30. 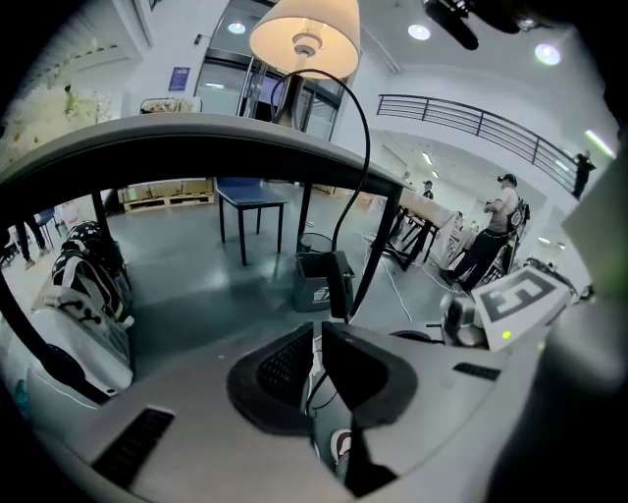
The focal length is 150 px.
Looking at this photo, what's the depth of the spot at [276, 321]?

0.678 m

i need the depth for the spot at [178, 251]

0.840 m

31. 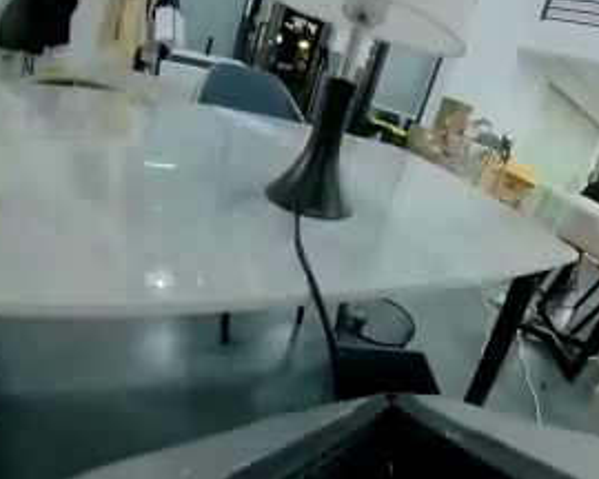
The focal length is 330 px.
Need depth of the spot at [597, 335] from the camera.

1.075 m

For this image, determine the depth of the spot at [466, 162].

3.966 m

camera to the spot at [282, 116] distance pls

1.243 m

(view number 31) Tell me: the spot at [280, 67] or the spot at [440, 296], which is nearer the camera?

The spot at [440, 296]

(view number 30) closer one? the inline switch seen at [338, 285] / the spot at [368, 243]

The inline switch seen at [338, 285]

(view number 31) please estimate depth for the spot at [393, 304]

1.038 m

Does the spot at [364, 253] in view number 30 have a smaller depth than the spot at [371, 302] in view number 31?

No

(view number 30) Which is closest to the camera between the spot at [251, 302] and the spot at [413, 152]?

The spot at [251, 302]

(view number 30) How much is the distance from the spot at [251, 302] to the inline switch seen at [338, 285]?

0.751 m

